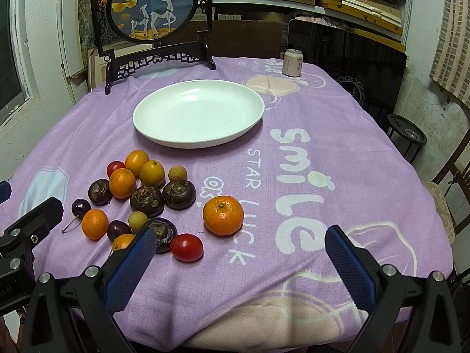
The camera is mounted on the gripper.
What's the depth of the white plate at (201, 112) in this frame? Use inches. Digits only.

15.7

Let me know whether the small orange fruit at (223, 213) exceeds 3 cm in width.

Yes

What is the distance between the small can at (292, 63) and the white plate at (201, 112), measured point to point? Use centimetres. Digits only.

38.9

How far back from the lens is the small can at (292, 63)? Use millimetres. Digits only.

586

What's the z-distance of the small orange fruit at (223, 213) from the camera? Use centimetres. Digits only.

20.7

